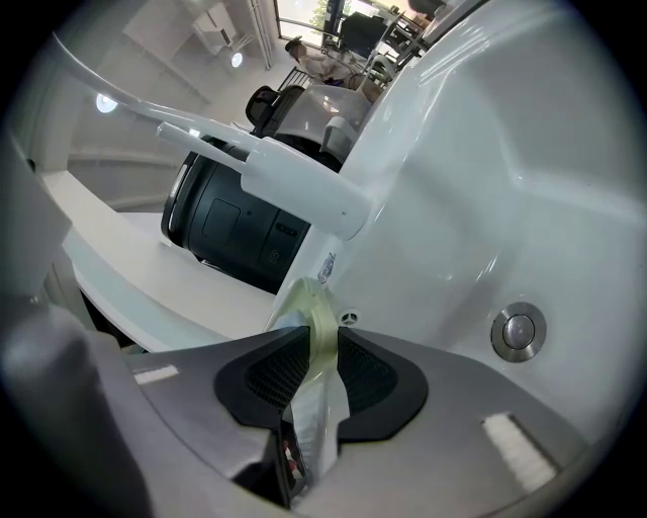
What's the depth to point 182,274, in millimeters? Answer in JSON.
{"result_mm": 385}
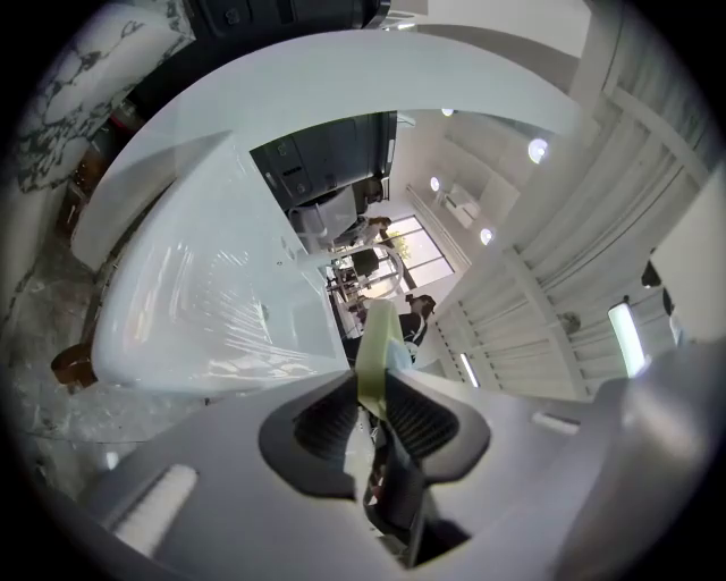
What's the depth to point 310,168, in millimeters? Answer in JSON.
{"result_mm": 660}
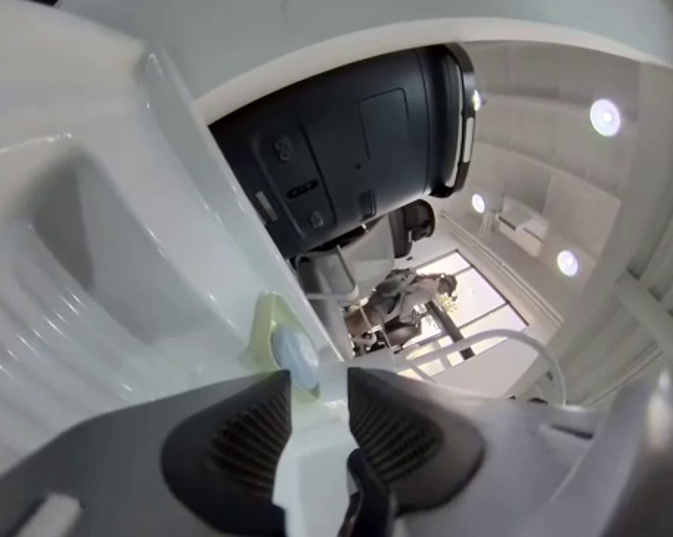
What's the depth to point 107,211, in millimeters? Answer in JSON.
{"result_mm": 83}
